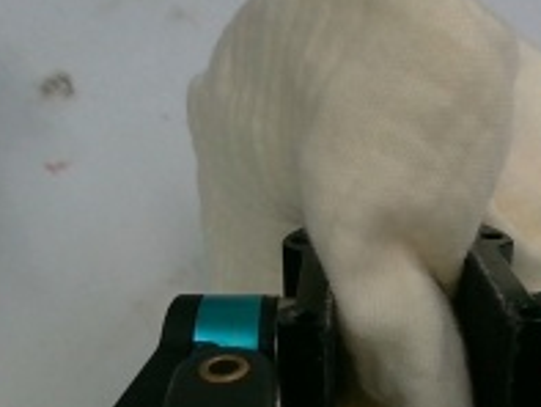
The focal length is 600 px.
Compare pixel (438, 97) with pixel (188, 210): which one is closer to the camera? Reply in plain English. Pixel (438, 97) is the nearer one.
What's the depth to pixel (369, 306)? Reply in plain English. It's roughly 8.4 cm from the lens.
what depth is pixel (308, 100) at
Reply in plain English. Estimated at 10.4 cm.
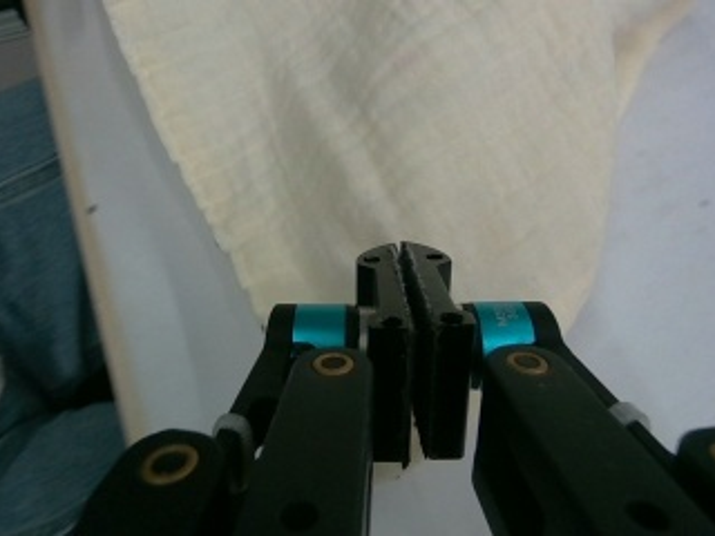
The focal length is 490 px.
Compare pixel (155, 316) with pixel (503, 30): which one is closer to the camera? Reply in plain English. Pixel (155, 316) is the nearer one.
What's the depth to pixel (459, 286)? Reply in plain English. It's roughly 15.8 cm from the lens.
what depth is pixel (166, 362) at
Reply in plain English. Estimated at 15.0 cm.
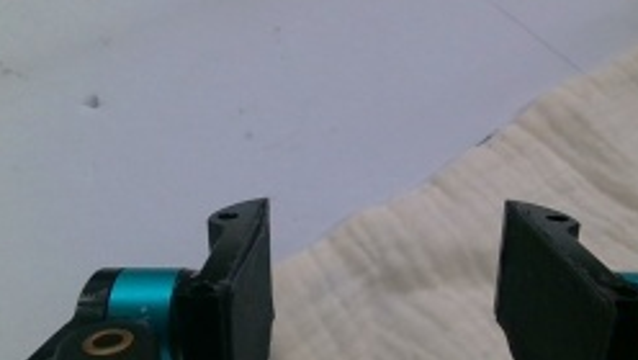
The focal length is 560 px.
Compare pixel (173, 52) with pixel (91, 340): which one is closer to the camera? Reply in plain English. Pixel (91, 340) is the nearer one.
What's the depth to pixel (42, 63)? Reply in plain English. It's roughly 22.0 cm from the lens.
what depth is pixel (580, 117) at
Reply in plain English. Estimated at 24.3 cm.
